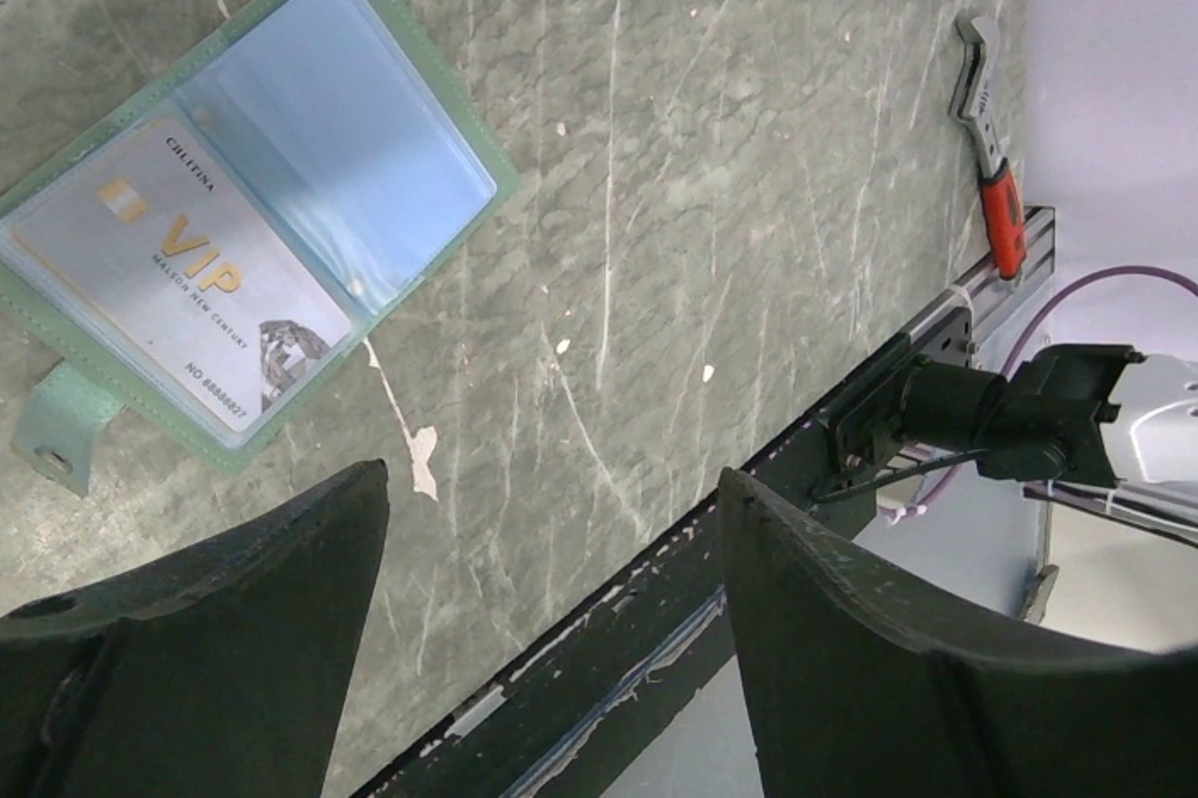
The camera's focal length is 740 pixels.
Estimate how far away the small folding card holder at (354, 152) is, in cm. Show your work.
Actual size ~ 17.9 cm
Edge pixels: (26, 404), (450, 75)
Size in pixels = sqrt((450 - 26)**2 + (404 - 75)**2) = 537 px
Depth = focal length * actual size / size in pixels = 740 * 17.9 / 537 = 24.7 cm
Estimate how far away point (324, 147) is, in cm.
24.2
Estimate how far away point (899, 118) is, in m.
0.486
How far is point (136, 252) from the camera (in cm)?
21.5
